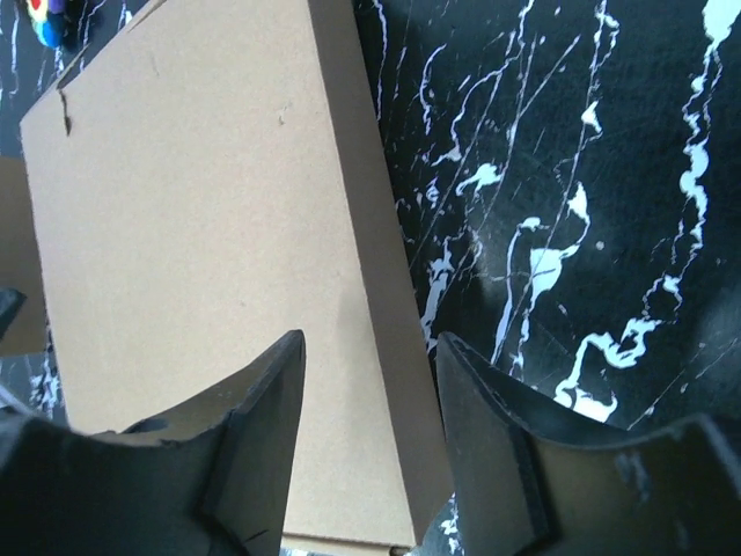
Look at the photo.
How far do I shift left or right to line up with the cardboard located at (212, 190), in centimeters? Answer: 7.1 cm left
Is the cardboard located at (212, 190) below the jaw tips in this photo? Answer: no
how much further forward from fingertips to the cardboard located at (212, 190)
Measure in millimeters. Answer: 82 mm
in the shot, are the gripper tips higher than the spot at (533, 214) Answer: no
